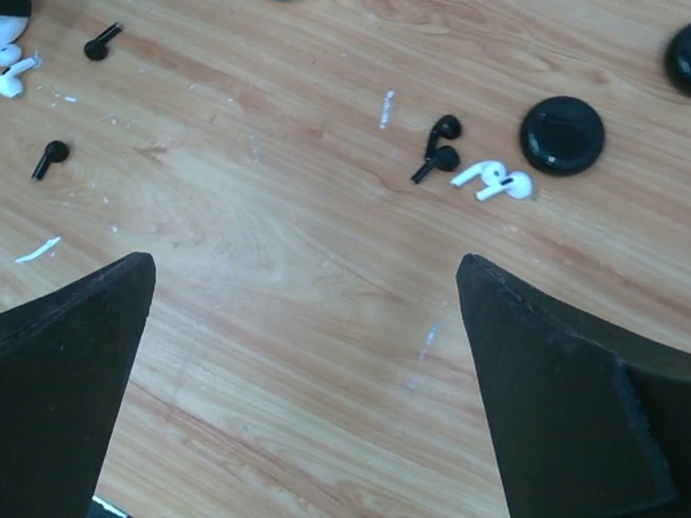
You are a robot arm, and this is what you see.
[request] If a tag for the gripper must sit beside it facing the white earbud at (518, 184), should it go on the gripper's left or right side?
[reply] Right.
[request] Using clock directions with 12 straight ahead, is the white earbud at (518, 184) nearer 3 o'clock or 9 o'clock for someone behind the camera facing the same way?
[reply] 3 o'clock.
